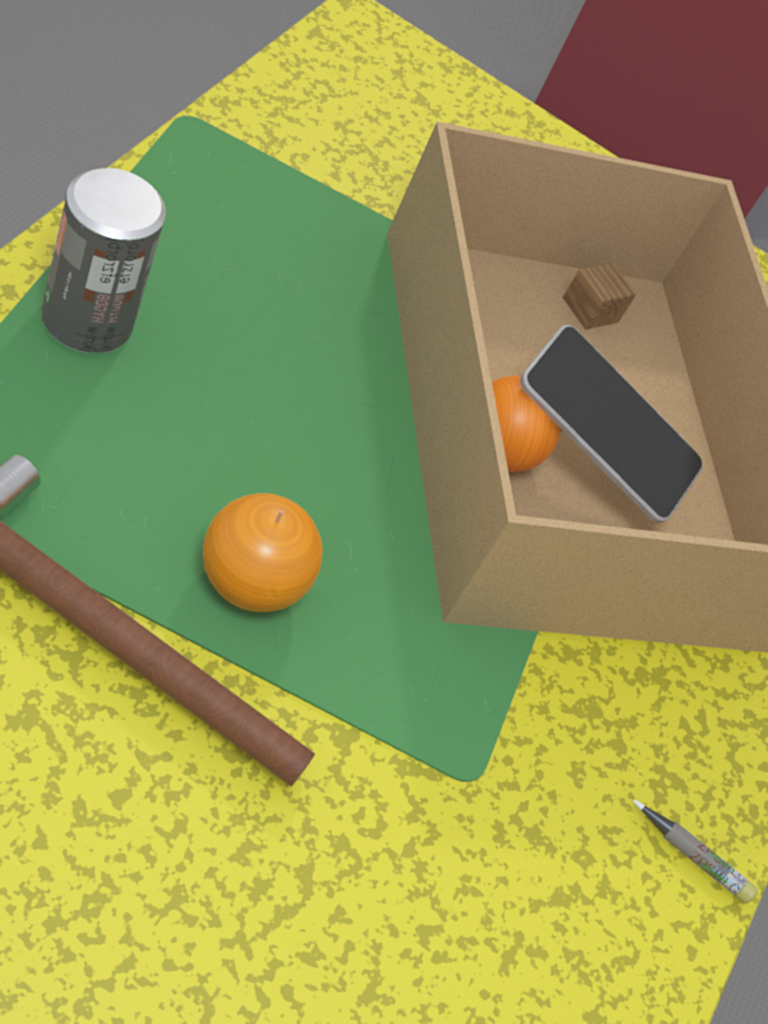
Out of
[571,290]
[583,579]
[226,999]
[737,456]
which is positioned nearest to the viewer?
[226,999]

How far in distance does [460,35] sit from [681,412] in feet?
5.938

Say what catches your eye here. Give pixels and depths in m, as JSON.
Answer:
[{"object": "phone", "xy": [612, 423], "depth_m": 1.122}, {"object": "marker", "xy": [701, 855], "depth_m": 0.999}]

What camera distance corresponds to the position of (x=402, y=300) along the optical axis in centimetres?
121.7

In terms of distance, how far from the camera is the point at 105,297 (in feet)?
3.433

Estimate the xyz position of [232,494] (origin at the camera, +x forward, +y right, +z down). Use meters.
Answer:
(1.062, -0.105, -0.012)

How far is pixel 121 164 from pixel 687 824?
26.23 inches

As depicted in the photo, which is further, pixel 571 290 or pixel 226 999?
pixel 571 290

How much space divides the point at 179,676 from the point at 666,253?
2.038ft

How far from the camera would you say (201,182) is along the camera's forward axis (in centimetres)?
123.9

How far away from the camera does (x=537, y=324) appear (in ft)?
4.146

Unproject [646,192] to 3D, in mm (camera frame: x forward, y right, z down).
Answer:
(1260, 215, -262)

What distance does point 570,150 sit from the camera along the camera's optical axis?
1.219 metres

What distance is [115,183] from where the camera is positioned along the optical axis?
102.8 centimetres

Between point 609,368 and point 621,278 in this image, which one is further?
point 621,278

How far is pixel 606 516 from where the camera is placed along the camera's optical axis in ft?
3.807

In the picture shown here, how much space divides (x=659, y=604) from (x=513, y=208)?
378mm

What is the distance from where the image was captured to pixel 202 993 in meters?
0.853
